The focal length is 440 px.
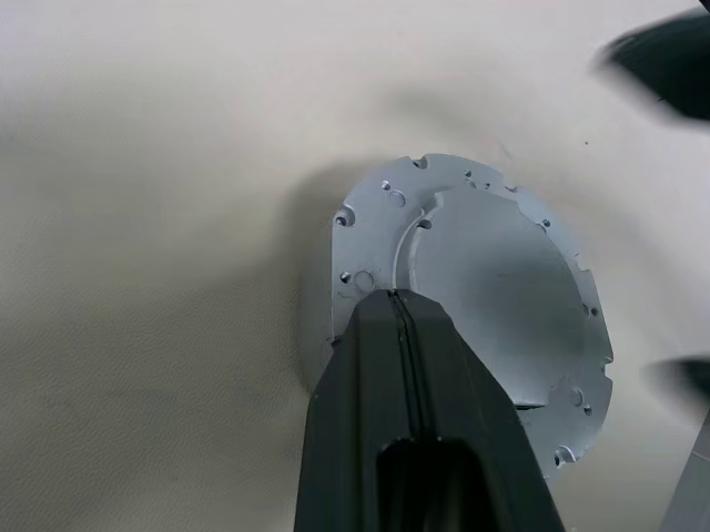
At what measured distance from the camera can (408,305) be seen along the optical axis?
83mm

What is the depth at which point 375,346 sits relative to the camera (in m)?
0.068

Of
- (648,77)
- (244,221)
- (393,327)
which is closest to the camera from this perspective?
(393,327)

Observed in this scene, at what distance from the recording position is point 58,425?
0.096 meters

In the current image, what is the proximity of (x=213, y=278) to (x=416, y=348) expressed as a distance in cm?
7.4

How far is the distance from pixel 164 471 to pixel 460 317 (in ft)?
0.262

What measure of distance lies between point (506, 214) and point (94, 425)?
4.71 inches

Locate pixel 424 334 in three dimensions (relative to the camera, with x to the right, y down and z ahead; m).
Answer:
(0.011, 0.011, 0.071)

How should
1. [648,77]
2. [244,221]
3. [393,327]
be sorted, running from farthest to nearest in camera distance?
[244,221], [648,77], [393,327]

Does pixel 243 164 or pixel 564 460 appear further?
pixel 243 164

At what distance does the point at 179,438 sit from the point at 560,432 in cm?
9.3

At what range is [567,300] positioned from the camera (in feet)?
0.408

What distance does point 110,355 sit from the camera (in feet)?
0.346

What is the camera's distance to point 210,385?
4.45 inches

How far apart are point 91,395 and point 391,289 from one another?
0.075 m

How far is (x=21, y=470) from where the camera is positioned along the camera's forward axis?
0.299ft

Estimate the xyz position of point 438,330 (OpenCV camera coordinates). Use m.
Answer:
(0.014, 0.010, 0.072)

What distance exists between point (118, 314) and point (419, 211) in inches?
3.27

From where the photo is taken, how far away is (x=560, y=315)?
0.121 meters

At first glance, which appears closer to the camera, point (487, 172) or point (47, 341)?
point (47, 341)

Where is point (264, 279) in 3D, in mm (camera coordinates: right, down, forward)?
(-27, 3, 130)

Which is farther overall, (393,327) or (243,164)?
(243,164)

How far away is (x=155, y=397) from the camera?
0.349 feet
